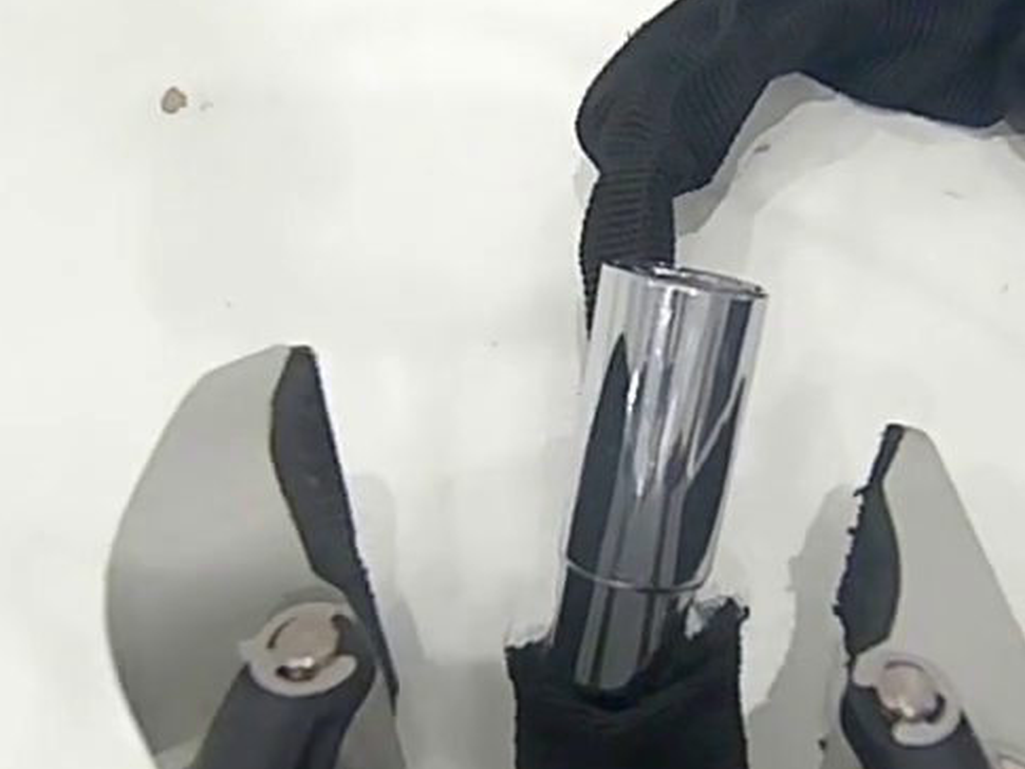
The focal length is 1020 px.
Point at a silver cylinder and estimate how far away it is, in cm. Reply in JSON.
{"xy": [675, 339], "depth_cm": 10.7}
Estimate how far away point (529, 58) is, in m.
0.172
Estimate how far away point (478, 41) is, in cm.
17.3
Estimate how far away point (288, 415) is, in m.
0.106
